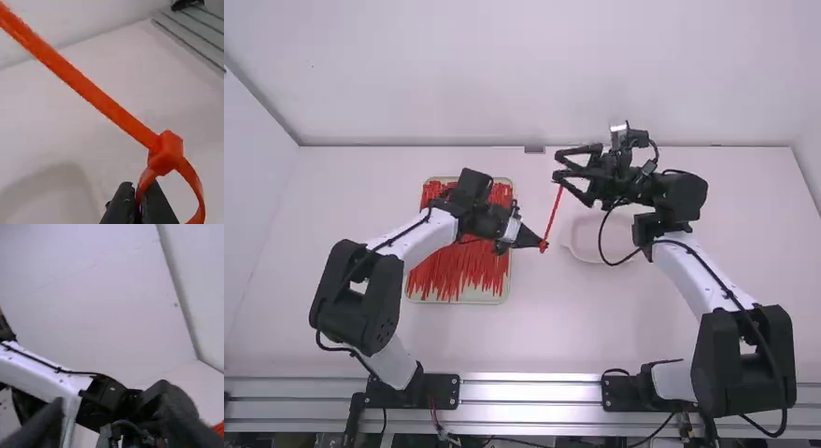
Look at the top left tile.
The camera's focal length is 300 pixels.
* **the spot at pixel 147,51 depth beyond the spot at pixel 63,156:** 21.1 centimeters.
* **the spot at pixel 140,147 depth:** 43.3 centimeters.
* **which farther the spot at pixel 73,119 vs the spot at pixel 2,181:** The spot at pixel 73,119.
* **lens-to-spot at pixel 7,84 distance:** 75.7 centimeters.
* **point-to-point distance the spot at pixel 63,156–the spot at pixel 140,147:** 12.2 centimeters.
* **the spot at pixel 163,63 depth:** 61.6 centimeters.
